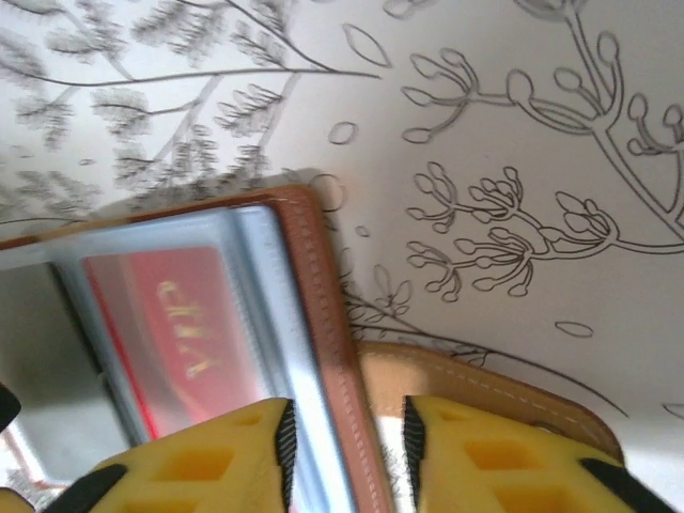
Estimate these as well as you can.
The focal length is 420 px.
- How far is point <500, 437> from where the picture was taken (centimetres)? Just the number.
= 7.1
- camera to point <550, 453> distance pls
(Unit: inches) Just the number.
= 2.5
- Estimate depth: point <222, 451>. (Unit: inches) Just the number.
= 2.7
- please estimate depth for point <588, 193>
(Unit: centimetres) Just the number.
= 7.5
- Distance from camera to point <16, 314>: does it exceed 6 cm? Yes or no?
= yes
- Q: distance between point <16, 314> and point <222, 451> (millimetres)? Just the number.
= 115
